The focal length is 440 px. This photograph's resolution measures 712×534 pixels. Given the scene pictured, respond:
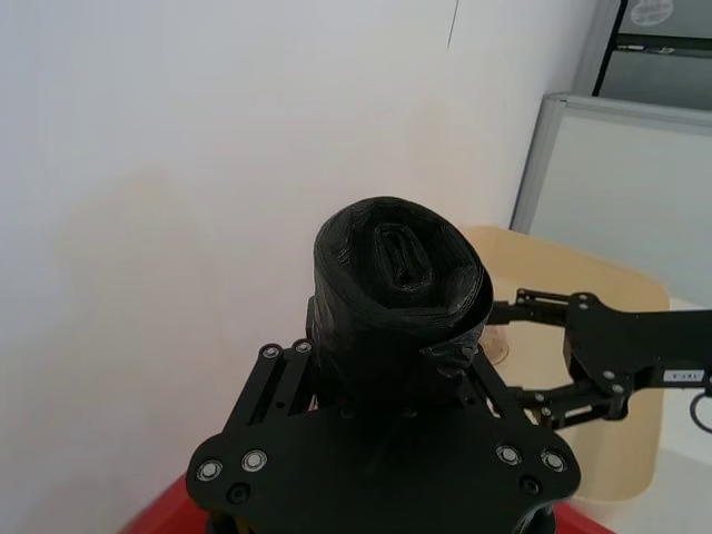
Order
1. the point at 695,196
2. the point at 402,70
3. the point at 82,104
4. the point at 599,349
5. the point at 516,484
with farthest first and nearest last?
the point at 695,196, the point at 402,70, the point at 599,349, the point at 82,104, the point at 516,484

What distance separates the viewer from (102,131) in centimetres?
16.7

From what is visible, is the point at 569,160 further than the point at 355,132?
Yes

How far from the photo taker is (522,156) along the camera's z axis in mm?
881

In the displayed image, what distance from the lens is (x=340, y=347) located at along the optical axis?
0.381 ft

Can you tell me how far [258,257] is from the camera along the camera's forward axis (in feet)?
0.881

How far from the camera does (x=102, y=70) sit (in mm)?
161

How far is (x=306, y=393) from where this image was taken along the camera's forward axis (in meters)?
0.142

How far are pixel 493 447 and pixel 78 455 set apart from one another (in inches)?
7.56

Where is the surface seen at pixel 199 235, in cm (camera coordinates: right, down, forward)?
(-7.9, -1.7, 22.3)

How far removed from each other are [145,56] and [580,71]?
4.109ft

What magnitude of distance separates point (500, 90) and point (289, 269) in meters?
0.476

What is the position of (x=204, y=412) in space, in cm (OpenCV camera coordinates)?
(-9.2, 8.7, 26.6)

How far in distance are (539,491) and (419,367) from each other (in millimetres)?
37

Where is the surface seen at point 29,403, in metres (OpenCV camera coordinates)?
(-0.131, 0.054, 0.174)

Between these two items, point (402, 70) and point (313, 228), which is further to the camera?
point (402, 70)

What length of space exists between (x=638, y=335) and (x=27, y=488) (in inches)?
12.95

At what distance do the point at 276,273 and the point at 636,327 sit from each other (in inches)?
9.14

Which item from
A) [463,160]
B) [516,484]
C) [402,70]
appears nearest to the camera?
[516,484]

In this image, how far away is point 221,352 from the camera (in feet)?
0.866

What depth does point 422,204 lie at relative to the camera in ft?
1.580

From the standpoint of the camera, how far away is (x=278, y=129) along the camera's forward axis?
0.821ft

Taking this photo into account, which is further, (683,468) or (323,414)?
(683,468)
